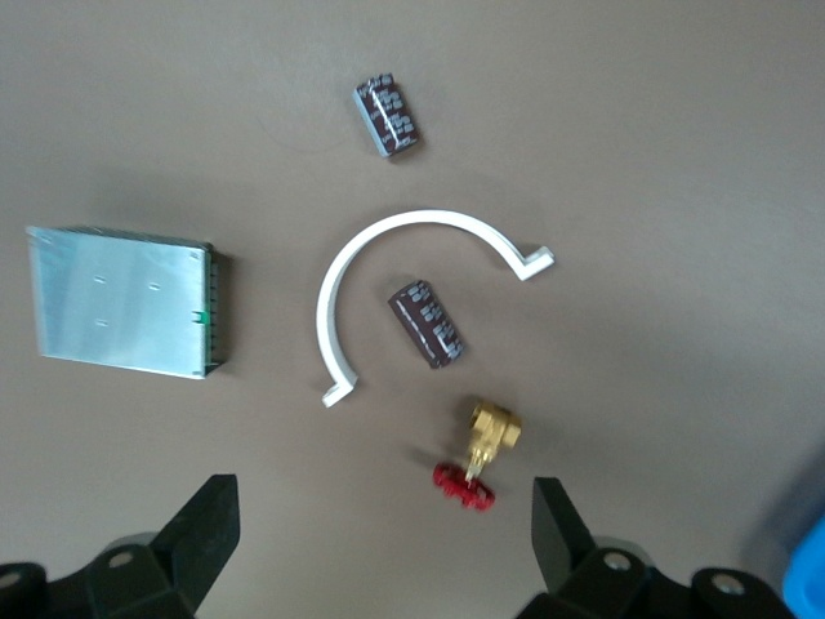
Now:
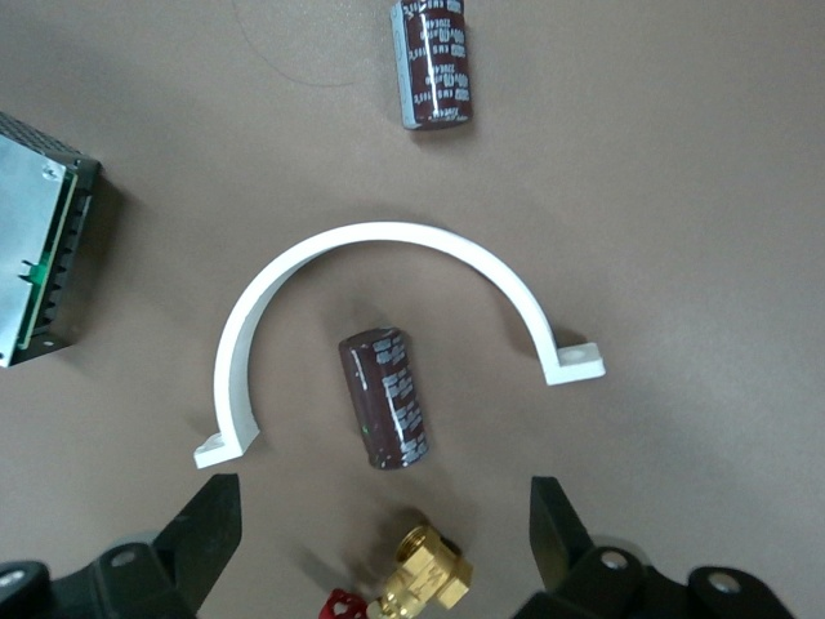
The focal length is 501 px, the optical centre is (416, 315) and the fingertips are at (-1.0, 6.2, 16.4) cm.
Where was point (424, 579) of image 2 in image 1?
[491, 431]
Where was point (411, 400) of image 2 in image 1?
[443, 320]
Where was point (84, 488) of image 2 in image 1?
[261, 448]
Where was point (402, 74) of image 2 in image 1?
[370, 128]
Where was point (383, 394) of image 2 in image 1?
[423, 319]
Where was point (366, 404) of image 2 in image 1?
[415, 329]
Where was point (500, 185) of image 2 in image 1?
[452, 169]
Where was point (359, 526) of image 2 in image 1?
[440, 418]
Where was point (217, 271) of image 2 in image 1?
[300, 284]
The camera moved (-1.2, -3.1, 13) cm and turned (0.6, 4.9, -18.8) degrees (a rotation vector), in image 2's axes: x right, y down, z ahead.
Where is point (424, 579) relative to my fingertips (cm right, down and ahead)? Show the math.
Match in image 1: (491, 431)
Lens distortion: small
With the camera's turn undone = (491, 431) rotated by (-0.6, -4.9, 18.8) degrees = (407, 447)
Parallax in y = 447 - 579 = -132 px
Pixels from centre = 447 - 315 = 132 px
Depth = (focal length * move down - pixels from centre * move ahead) / parallax = (501 * (-3.1) - 132 * 13) / (-132) = (-1553.1 - 1716) / (-132) = -3269.1 / (-132) = 24.8 cm
Right of the camera = (x - centre x) * depth / focal length = (424 - 416) * 24.8 / 501 = 0.4 cm
Down from the camera = (y - centre y) * depth / focal length = (579 - 315) * 24.8 / 501 = 13.1 cm
Offset = (right, down, depth) - fingertips = (0.4, 13.1, 24.8) - (-1.0, 6.2, 16.4) = (1.4, 6.9, 8.4) cm
Between the fingers? no
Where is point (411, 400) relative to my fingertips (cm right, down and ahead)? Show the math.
Match in image 1: (443, 320)
Lens distortion: small
With the camera's turn undone = (443, 320) rotated by (-0.6, -4.9, 18.8) degrees = (397, 327)
Parallax in y = 327 - 400 = -73 px
Pixels from centre = 327 - 315 = 12 px
Depth = (focal length * move down - pixels from centre * move ahead) / parallax = (501 * (-3.1) - 12 * 13) / (-73) = (-1553.1 - 156) / (-73) = -1709.1 / (-73) = 23.4 cm
Right of the camera = (x - centre x) * depth / focal length = (411 - 416) * 23.4 / 501 = -0.2 cm
Down from the camera = (y - centre y) * depth / focal length = (400 - 315) * 23.4 / 501 = 4.0 cm
Offset = (right, down, depth) - fingertips = (-0.2, 4.0, 23.4) - (-1.0, 6.2, 16.4) = (0.8, -2.2, 7.0) cm
Between the fingers? no
